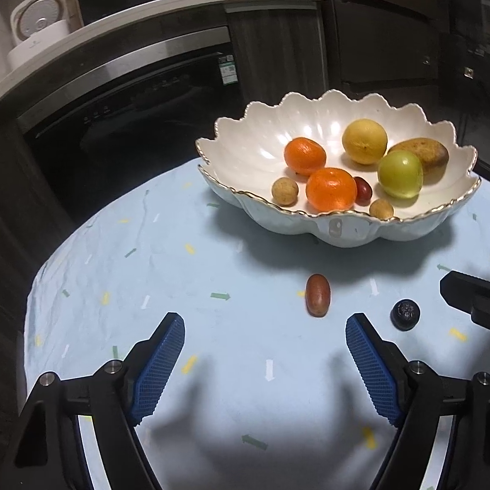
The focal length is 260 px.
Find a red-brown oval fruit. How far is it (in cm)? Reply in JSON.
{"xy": [317, 295], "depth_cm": 16.9}
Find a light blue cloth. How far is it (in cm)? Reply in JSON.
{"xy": [185, 258], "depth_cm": 22.7}
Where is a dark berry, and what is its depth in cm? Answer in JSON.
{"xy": [405, 314], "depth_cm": 15.0}
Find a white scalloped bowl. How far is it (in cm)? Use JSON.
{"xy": [251, 146], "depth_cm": 29.7}
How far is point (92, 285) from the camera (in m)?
0.215
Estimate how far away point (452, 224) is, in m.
0.203
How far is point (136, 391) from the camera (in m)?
0.064
